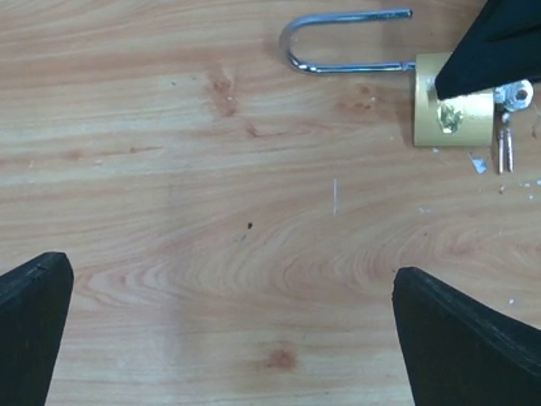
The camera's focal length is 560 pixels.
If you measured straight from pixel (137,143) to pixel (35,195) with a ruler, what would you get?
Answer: 72 millimetres
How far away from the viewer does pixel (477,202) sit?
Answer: 359 millimetres
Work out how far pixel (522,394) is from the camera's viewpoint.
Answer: 84 millimetres
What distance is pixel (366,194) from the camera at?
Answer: 356 millimetres
